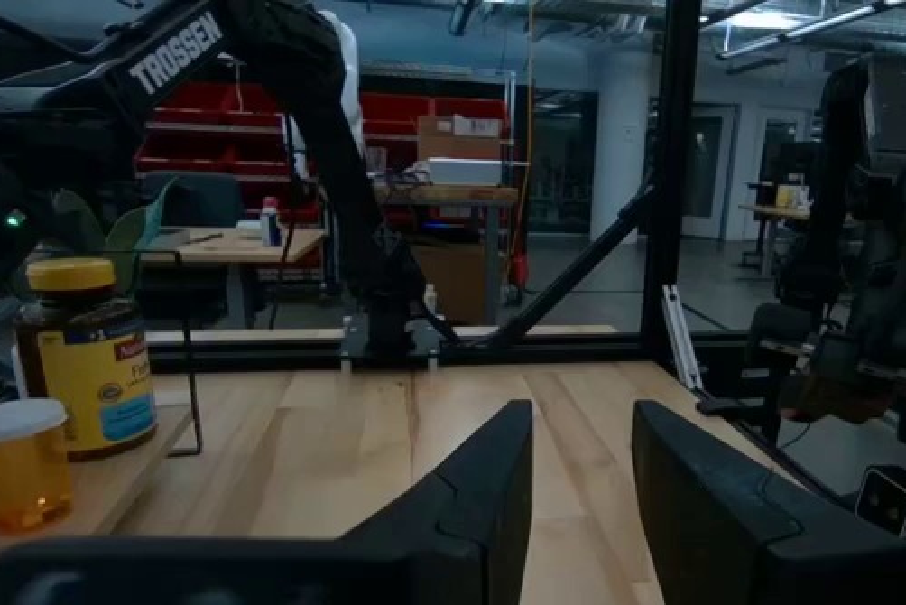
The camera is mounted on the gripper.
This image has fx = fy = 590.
Measured sideways from the fingers, the position of the white cap at x=20, y=418 is 31 cm left.
From the look of it, the white cap at x=20, y=418 is 34 cm from the camera.
